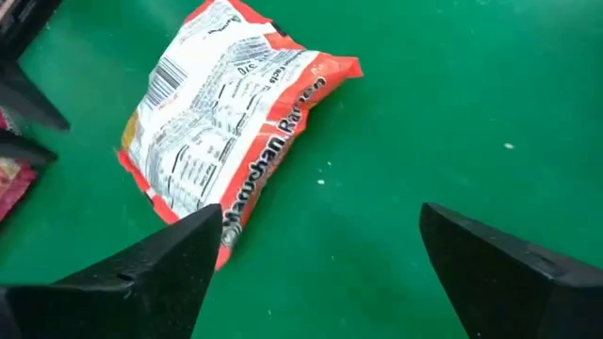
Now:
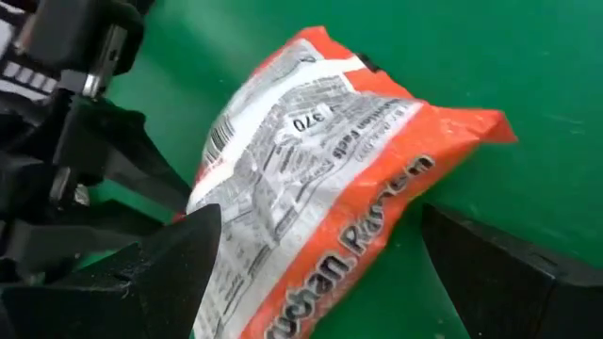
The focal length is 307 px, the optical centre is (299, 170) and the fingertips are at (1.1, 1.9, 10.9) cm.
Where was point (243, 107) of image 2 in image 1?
[190, 52]
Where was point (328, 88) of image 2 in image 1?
[256, 45]
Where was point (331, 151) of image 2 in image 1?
[268, 79]
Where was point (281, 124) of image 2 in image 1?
[229, 70]
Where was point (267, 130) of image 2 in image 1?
[218, 73]
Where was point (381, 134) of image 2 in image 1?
[297, 67]
